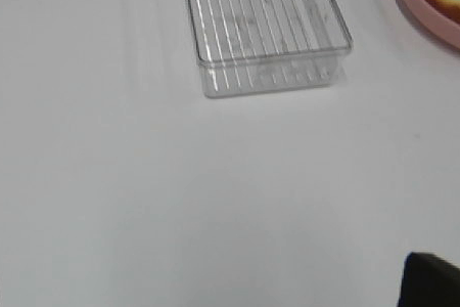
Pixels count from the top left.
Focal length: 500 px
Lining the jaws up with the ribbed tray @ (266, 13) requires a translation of 7.7 cm right and 2.7 cm up.
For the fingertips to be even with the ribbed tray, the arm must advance 43.5 cm.
